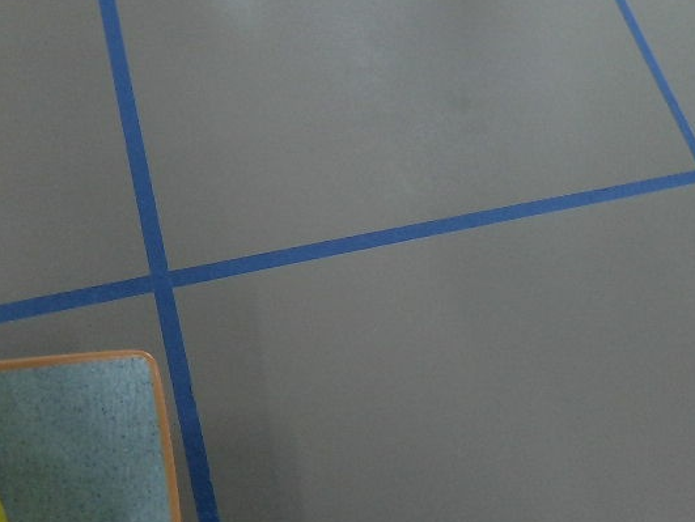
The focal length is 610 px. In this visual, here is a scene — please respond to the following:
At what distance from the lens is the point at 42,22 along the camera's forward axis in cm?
39.0

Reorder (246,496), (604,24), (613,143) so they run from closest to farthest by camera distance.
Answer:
(246,496) → (613,143) → (604,24)

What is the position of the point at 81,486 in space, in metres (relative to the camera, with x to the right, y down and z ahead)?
(-0.115, 0.097, 0.268)

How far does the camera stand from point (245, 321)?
35.3 centimetres

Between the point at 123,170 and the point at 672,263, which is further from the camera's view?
the point at 672,263

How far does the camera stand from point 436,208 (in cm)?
40.1

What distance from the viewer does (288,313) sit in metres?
0.359

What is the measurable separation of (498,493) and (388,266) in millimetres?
149

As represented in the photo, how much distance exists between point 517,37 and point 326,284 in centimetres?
25.3

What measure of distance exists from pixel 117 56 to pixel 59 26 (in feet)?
0.133

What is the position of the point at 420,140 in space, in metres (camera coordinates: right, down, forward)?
(0.050, -0.083, 0.415)

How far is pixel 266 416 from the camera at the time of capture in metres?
0.338

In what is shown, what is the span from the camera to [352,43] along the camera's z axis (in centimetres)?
43.1

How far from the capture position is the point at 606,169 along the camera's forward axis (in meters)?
0.438

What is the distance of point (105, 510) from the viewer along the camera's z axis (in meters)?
0.265

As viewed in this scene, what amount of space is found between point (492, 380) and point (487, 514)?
77mm

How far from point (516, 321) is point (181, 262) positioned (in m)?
0.210

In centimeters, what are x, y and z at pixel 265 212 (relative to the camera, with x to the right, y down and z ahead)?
(-5.1, -3.0, 37.7)

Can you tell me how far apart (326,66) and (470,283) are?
17.9cm

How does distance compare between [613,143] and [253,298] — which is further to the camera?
[613,143]

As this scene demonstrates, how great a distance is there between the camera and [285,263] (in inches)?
14.53

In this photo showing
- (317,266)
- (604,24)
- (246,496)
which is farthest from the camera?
(604,24)

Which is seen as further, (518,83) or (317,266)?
(518,83)
